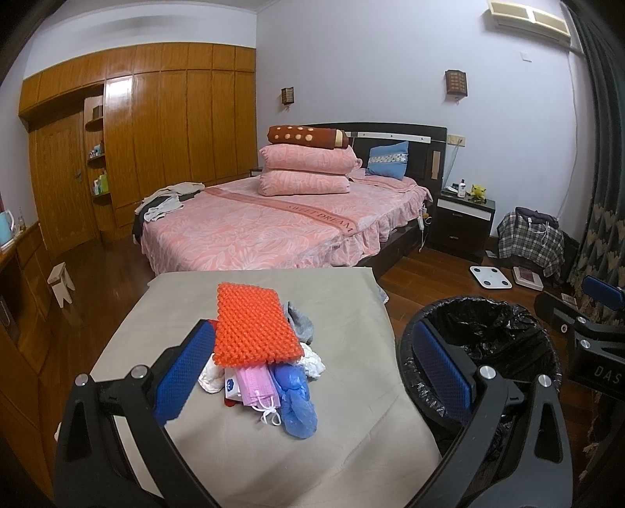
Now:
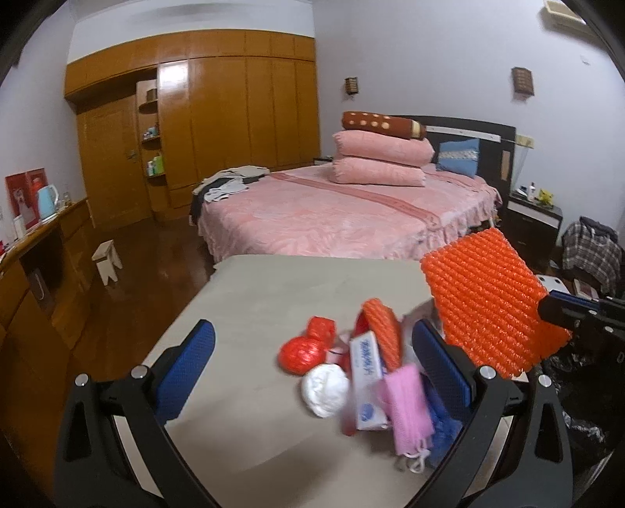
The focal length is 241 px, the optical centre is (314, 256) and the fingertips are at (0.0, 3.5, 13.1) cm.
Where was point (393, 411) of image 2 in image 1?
[240, 381]
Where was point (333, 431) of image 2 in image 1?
[221, 404]
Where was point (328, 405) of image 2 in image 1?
[213, 383]
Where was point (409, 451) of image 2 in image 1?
[255, 406]
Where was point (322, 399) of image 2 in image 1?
[208, 379]
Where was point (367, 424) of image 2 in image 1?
[230, 394]
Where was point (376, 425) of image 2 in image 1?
[235, 393]
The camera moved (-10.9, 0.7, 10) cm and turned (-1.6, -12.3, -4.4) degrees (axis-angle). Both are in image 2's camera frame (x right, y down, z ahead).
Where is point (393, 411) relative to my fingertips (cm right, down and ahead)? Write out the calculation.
In image 1: (240, 381)
Lens distortion: too large to triangulate
Depth ≈ 16.4 cm
Right of the camera ≈ 6.7 cm
Down from the camera ≈ 13.0 cm
From the fingertips = (right, down, depth) - fingertips = (6.7, 13.0, 16.4) - (0.0, 3.5, 13.1) = (6.7, 9.5, 3.3) cm
Between the fingers? no
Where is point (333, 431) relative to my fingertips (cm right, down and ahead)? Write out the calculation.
In image 1: (221, 404)
Lens distortion: too large to triangulate
Depth ≈ 20.7 cm
Right of the camera ≈ 2.0 cm
Down from the camera ≈ 18.7 cm
From the fingertips = (right, down, depth) - fingertips = (2.0, 18.7, 20.7) - (0.0, 3.5, 13.1) = (2.0, 15.2, 7.6) cm
Between the fingers? no
